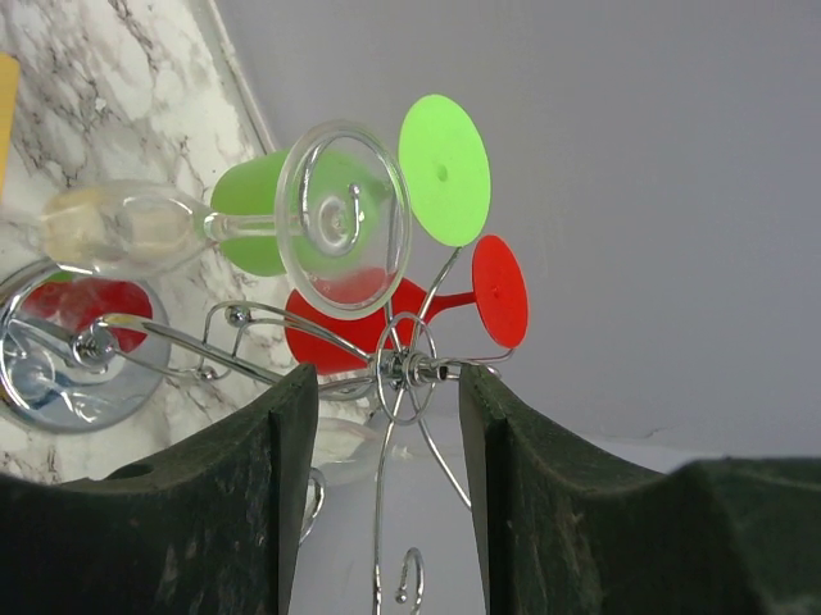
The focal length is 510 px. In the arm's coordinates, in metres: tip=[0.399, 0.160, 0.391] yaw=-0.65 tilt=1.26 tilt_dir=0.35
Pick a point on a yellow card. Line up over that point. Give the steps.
Yellow card: pixel (7, 109)
Where the gripper would land: left of the image
Gap right in the image ≈ 0.036 m
Gap up in the image ≈ 0.176 m
Image right, in the arm's axes = (cos(yaw), sin(yaw)) = (cos(-0.65), sin(-0.65)) = (0.796, -0.605)
Image up, in the arm's axes = (-sin(yaw), cos(yaw)) = (0.605, 0.796)
Move = gap right * image right + gap up * image up = 0.036 * (0.796, -0.605) + 0.176 * (0.605, 0.796) = (0.135, 0.118) m
New position = tip + move = (0.399, 0.160) + (0.135, 0.118) = (0.534, 0.278) m
Distance to move = sqrt(0.135^2 + 0.118^2) = 0.179 m
Already lined up (within 0.02 m)? 0.179 >= 0.02, so no
